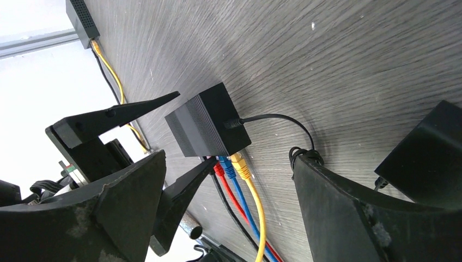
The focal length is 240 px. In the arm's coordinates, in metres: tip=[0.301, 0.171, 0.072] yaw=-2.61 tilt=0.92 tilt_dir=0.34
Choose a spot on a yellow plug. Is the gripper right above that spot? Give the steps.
Yellow plug: at (238, 161)
Where the gripper would land: (291, 122)
Gap right in the picture ≈ -0.038 m
Gap up in the picture ≈ -0.066 m
Picture right, in the arm's axes = (cos(yaw), sin(yaw)) = (cos(-2.61), sin(-2.61)) = (-0.862, -0.507)
Picture up, in the arm's axes = (-sin(yaw), cos(yaw)) = (0.507, -0.862)
Move = gap right × picture right + gap up × picture up = -0.038 × (-0.862, -0.507) + (-0.066) × (0.507, -0.862) = (-0.001, 0.076) m
New position = tip + move = (0.301, 0.171) + (-0.001, 0.076) = (0.300, 0.247) m
Length of the move = √((-0.001)² + 0.076²) = 0.076 m
Lined up (within 0.02 m)? 0.076 ≥ 0.02, so no
